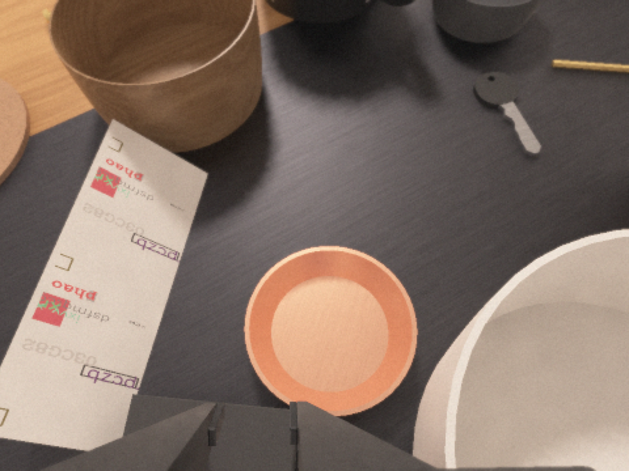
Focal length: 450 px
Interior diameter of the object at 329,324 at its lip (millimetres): 66
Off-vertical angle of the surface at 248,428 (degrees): 90
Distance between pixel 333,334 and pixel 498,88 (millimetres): 164
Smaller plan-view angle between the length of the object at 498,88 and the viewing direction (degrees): 23
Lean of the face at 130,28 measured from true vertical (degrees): 5
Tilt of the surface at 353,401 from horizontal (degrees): 54
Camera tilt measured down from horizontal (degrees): 64
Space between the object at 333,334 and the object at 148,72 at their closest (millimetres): 83
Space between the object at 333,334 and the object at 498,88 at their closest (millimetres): 103
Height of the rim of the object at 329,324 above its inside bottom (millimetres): 11
